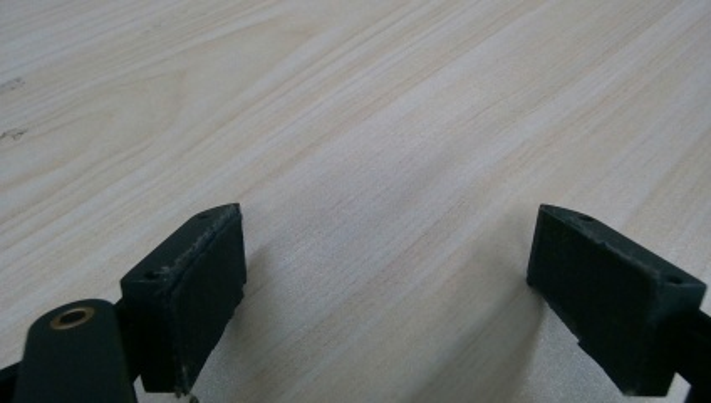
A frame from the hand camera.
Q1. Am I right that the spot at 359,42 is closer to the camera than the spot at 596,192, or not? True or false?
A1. False

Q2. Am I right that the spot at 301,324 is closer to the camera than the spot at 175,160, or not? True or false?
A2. True

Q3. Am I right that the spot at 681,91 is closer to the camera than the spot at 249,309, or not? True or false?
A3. False

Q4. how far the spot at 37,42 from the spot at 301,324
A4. About 16.6 cm

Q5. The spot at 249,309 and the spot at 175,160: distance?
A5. About 5.9 cm

